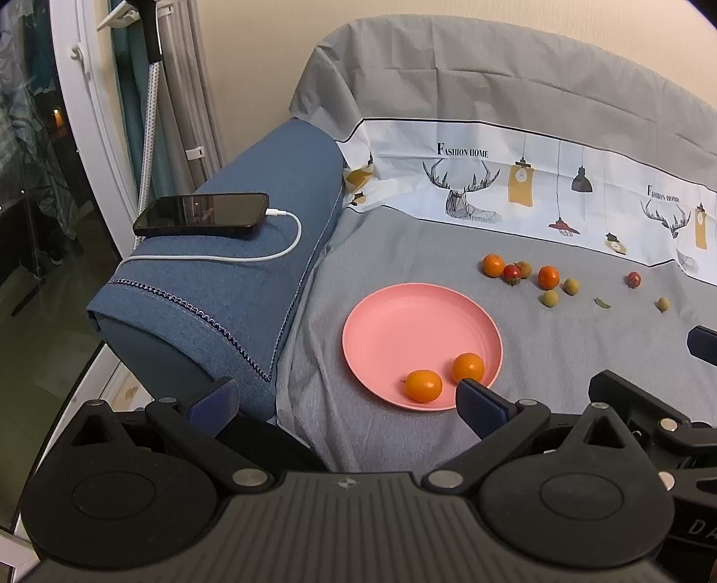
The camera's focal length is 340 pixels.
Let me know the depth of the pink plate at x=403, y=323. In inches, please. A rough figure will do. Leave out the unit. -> 17
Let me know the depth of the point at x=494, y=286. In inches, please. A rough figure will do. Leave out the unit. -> 20
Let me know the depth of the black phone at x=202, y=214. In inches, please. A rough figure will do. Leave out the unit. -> 14
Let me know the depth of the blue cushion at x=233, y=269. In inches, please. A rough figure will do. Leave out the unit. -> 13
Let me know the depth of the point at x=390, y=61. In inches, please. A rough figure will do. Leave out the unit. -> 24
